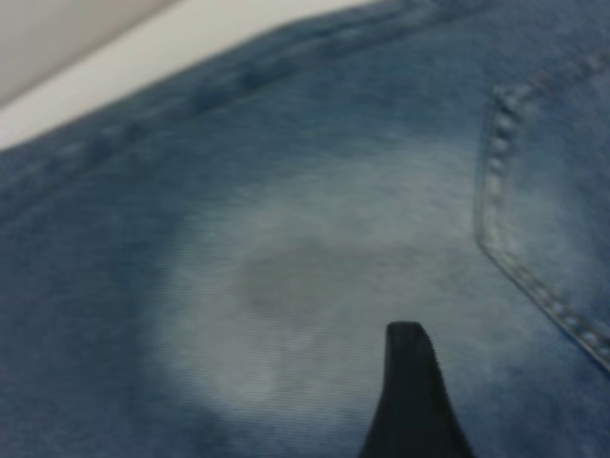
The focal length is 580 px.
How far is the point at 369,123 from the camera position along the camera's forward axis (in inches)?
9.85

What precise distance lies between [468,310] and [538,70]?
10.9 centimetres

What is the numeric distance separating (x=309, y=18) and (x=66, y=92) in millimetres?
115

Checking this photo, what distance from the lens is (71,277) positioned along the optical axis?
0.239 metres

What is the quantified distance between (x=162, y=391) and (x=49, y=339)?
51 millimetres

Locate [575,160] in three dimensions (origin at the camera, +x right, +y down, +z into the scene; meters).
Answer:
(0.110, -0.032, 0.246)

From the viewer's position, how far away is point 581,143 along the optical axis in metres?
0.247

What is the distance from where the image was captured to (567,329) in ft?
0.754

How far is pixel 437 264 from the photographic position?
9.33 inches

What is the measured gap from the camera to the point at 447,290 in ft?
0.770

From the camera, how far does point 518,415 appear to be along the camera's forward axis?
0.728 ft

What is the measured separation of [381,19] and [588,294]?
5.73 inches

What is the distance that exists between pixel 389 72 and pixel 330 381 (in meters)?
0.133

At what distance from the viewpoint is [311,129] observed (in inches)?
9.86

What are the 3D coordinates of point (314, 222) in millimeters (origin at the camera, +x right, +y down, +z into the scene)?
(1, -6, 242)

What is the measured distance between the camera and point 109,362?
23.3 cm

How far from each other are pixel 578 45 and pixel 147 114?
18.8 cm

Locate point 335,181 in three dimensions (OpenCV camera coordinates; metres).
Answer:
(0.010, -0.023, 0.245)
